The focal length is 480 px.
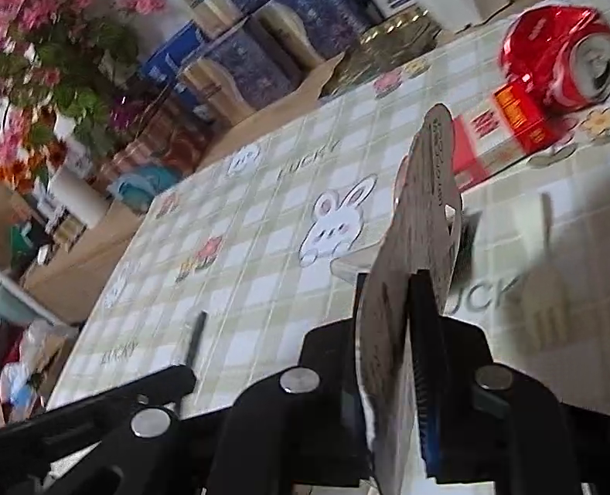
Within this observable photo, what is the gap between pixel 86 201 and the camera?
1.317 m

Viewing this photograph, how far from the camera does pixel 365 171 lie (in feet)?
1.489

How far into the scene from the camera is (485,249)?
292 millimetres

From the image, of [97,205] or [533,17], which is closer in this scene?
[533,17]

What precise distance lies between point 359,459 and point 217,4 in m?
0.902

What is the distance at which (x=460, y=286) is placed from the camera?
0.288 meters

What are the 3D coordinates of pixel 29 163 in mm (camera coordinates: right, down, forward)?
(-826, -208, 1228)

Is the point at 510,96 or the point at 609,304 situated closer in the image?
the point at 609,304

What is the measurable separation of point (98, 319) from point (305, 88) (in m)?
0.544

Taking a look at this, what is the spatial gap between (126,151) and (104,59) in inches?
17.29

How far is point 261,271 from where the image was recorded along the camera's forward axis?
0.463 meters

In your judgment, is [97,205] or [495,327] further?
[97,205]

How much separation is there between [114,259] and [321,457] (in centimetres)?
124.9

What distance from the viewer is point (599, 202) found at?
0.247 m

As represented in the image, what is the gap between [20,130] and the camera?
83.1 centimetres

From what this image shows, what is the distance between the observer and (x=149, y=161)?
90.7 cm

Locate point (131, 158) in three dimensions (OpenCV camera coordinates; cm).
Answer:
(-35.6, -16.6, 91.1)

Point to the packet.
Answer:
[425,210]
